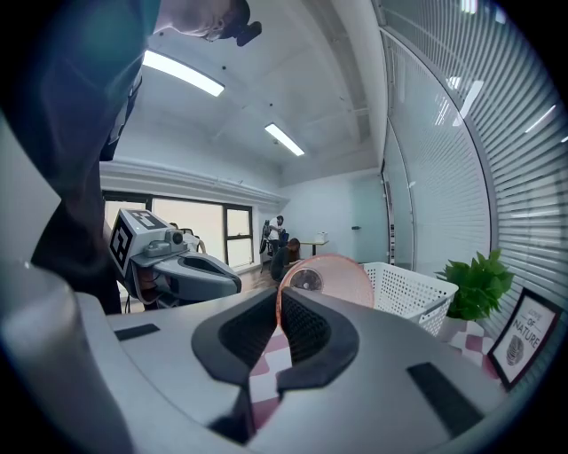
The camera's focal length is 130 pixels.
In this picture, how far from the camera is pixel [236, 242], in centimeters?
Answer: 355.1 centimeters
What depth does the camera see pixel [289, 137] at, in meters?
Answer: 2.379 meters
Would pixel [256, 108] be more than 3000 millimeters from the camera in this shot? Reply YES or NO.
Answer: NO
